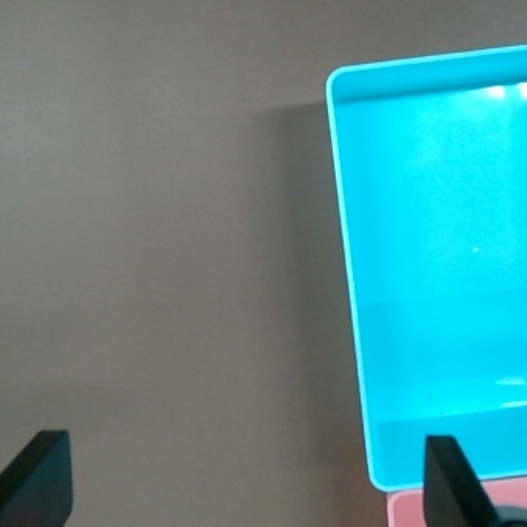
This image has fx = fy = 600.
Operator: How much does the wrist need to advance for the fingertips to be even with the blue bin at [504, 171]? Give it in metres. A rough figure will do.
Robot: 0.37 metres
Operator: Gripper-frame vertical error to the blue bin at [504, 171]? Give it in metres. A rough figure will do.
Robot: Up: 0.07 metres
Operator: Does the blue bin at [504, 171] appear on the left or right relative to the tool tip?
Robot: Right
